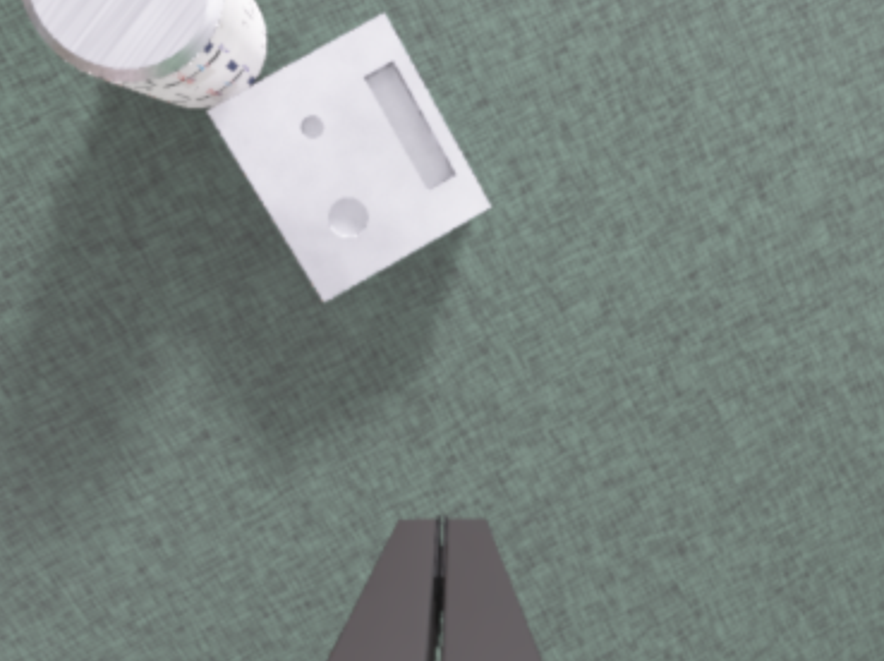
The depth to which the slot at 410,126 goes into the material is 16 millimeters.
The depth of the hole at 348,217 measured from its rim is 7 millimeters.
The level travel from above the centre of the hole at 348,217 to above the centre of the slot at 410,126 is 49 millimeters.
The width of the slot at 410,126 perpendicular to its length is 15 millimeters.
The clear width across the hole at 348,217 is 18 millimeters.
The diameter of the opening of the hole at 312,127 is 10 millimeters.
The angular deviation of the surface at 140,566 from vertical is 90°.
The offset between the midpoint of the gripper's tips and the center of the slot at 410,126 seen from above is 89 millimeters.
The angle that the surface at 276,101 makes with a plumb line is 90°.
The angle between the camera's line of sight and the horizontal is 77°.
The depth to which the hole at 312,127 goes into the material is 9 millimeters.
